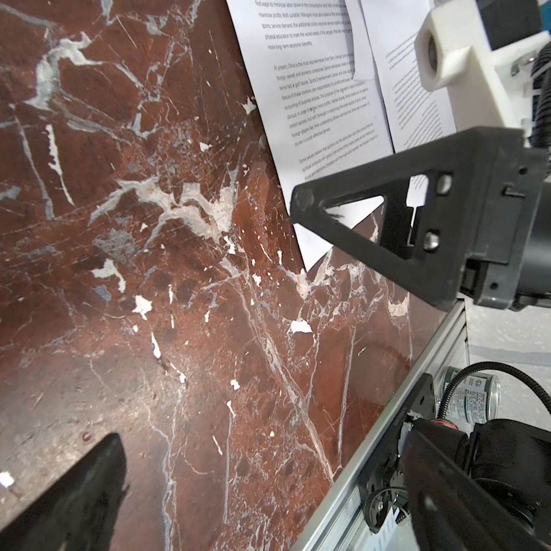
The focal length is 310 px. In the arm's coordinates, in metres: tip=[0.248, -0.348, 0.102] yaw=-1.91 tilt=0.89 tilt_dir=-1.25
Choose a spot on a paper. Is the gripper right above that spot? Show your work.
Paper: pixel (323, 117)
Spot straight below the gripper: (135, 384)
Gap right in the image: about 0.159 m
Gap up in the image: about 0.182 m
Image right, in the arm's axes = (cos(yaw), sin(yaw)) = (cos(-1.91), sin(-1.91)) = (-0.333, -0.943)
Image up, in the arm's axes = (-sin(yaw), cos(yaw)) = (0.943, -0.333)
Move = gap right * image right + gap up * image up = 0.159 * (-0.333, -0.943) + 0.182 * (0.943, -0.333) = (0.119, -0.211) m
New position = tip + move = (0.248, -0.348) + (0.119, -0.211) = (0.367, -0.559) m
Length of the move = sqrt(0.119^2 + (-0.211)^2) = 0.242 m
Lined up (within 0.02 m)? 0.242 >= 0.02, so no
